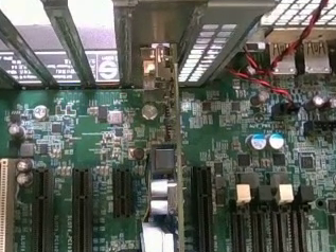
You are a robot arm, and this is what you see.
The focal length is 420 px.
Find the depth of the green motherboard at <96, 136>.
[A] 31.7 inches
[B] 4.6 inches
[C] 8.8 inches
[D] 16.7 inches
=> [C] 8.8 inches
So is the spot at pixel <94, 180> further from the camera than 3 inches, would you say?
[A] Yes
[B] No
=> [A] Yes
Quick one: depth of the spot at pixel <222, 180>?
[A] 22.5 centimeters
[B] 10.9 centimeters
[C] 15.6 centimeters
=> [A] 22.5 centimeters
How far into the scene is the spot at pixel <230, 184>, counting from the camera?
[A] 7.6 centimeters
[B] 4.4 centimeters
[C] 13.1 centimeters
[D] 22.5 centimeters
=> [D] 22.5 centimeters
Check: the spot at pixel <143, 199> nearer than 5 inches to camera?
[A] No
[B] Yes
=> [A] No
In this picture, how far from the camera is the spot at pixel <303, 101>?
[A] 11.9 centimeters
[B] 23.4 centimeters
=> [B] 23.4 centimeters
